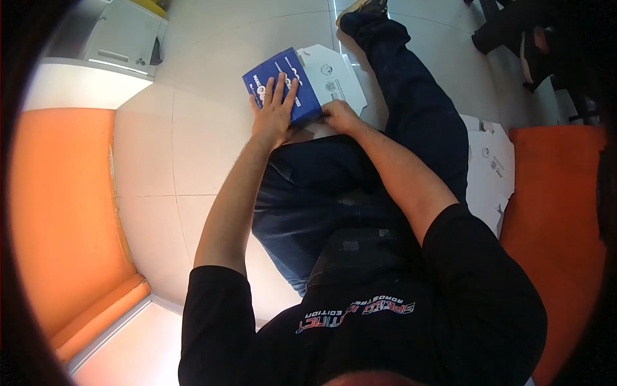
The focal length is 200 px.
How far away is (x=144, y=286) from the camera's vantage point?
0.818 meters

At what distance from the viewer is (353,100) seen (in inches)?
19.20

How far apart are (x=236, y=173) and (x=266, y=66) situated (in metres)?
0.281

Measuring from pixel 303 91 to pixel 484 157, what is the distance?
58.0 cm

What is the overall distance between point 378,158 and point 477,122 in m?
0.445

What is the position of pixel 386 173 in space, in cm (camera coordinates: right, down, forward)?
(13.3, -3.8, 33.5)

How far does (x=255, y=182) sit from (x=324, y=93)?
33.5cm

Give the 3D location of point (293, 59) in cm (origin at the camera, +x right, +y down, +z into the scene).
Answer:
(-4.5, -31.7, 37.9)

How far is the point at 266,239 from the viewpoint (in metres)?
0.424

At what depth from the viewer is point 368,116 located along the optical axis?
1.600 ft

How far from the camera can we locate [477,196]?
0.467 metres

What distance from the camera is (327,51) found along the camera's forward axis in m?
0.458

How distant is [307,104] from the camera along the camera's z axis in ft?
1.311

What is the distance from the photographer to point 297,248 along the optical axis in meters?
0.410

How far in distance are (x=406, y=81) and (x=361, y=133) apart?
16.7 centimetres

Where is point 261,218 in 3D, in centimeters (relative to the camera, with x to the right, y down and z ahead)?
(-11.0, 5.2, 41.7)

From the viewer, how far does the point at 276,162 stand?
41.3 centimetres

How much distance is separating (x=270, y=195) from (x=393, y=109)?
0.327 m
